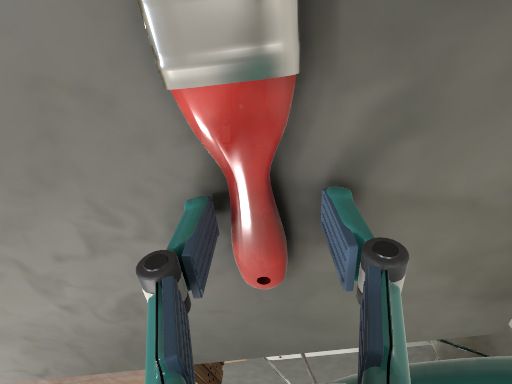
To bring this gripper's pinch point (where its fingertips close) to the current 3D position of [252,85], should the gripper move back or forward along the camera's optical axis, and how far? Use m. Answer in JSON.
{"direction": "back", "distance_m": 0.035}

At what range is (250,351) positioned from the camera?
9.91 inches

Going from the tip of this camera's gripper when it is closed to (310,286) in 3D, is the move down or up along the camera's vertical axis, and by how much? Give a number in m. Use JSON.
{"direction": "down", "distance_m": 0.049}

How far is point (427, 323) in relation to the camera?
0.222 meters

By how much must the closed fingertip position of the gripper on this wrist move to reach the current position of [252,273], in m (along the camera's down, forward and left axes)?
(0.032, 0.029, 0.008)

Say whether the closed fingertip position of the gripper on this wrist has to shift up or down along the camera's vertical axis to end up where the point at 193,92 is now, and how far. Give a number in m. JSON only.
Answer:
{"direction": "up", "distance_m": 0.053}

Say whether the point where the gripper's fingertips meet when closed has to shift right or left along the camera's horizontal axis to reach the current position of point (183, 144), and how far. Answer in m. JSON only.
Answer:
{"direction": "left", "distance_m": 0.040}

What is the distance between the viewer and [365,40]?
0.106 m

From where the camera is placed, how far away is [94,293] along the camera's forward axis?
0.202 m

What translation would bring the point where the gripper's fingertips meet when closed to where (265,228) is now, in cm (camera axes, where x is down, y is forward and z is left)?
(0.2, 0.8, 0.1)

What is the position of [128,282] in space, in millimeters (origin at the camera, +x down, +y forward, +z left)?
(63, 194, 88)

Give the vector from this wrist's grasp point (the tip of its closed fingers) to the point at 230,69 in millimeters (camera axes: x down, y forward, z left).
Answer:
(-58, -38, 15)

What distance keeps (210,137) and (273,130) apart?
2.6 centimetres

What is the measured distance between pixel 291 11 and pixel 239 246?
0.359 feet

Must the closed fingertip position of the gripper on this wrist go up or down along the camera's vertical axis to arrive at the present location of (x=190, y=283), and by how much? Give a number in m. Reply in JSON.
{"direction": "down", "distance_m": 0.020}

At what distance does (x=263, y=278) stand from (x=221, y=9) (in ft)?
0.467

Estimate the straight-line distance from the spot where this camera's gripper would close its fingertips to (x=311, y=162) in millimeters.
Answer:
37

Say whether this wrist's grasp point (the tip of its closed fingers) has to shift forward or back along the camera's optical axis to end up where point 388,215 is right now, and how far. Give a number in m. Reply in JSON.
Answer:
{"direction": "forward", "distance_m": 0.021}

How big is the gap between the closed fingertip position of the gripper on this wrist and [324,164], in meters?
0.041

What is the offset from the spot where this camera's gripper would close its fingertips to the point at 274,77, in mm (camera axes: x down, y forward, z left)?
(-56, -37, 0)
